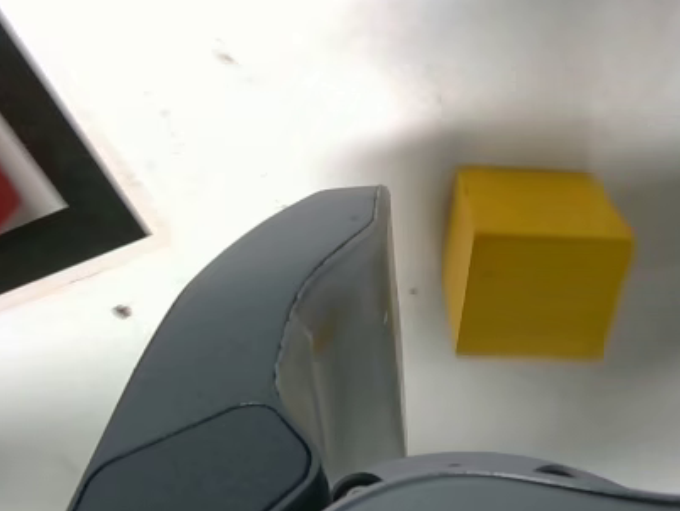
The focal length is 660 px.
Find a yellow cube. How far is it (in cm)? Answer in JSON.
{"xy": [540, 241], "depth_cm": 15.9}
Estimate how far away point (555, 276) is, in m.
0.16
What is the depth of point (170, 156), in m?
0.19
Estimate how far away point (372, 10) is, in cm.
16.8
